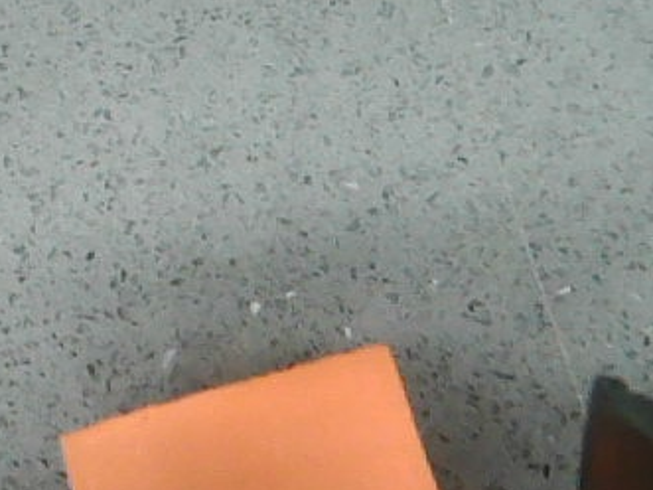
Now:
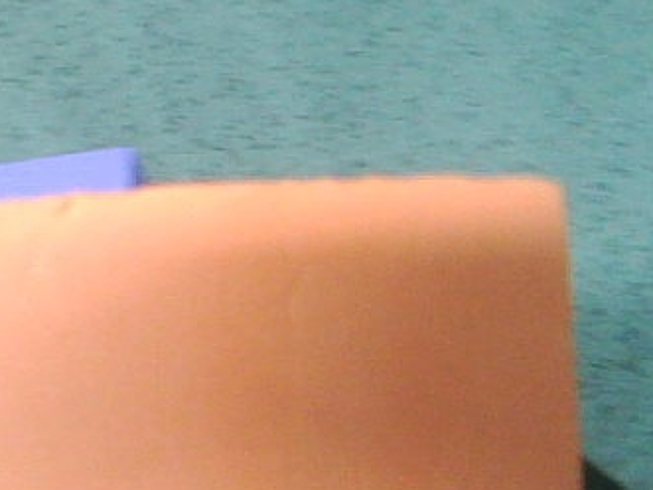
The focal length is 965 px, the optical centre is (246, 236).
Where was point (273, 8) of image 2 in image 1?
out of view
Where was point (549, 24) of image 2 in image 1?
out of view
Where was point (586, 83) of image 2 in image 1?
out of view
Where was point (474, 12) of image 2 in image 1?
out of view
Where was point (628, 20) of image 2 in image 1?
out of view
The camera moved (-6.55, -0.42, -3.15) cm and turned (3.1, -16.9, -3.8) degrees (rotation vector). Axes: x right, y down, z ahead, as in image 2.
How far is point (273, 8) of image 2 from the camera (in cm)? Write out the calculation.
In image 1: out of view, so can't triangulate
Depth by eye ≈ 34.1 cm
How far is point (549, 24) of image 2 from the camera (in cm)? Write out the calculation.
In image 1: out of view, so can't triangulate
Depth by eye ≈ 31.6 cm
